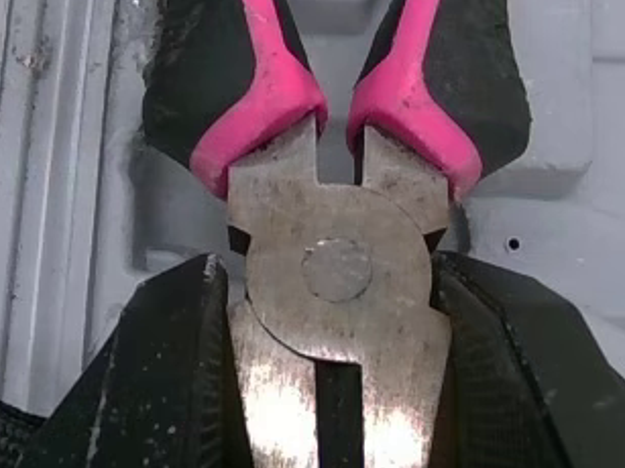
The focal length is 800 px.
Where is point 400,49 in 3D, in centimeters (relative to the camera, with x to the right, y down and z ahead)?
(1.1, -2.4, 10.3)

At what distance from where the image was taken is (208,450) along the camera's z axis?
0.071 meters

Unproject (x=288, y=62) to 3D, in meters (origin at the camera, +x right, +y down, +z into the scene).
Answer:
(-0.003, -0.021, 0.096)

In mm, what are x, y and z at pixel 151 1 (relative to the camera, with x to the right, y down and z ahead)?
(-25, -36, 120)

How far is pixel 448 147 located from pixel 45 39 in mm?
60

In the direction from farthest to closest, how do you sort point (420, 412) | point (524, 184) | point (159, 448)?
point (524, 184) > point (420, 412) > point (159, 448)

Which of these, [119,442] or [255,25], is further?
[255,25]

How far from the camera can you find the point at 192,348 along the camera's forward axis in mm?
74

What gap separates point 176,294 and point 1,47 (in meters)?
0.052

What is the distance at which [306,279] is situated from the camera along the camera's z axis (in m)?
0.090

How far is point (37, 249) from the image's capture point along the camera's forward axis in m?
0.109

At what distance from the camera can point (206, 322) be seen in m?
0.080

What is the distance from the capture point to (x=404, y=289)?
0.296ft

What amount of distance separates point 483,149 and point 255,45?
3.2 cm

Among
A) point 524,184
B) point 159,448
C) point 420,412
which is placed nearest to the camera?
point 159,448

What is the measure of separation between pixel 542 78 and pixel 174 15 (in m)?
0.058

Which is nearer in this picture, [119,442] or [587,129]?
[119,442]

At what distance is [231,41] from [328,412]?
0.152 ft

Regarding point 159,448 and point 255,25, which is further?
point 255,25

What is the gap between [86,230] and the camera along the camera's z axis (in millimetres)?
111

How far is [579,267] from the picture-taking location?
0.417 feet

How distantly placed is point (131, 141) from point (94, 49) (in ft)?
0.047

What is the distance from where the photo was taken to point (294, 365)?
0.284 ft
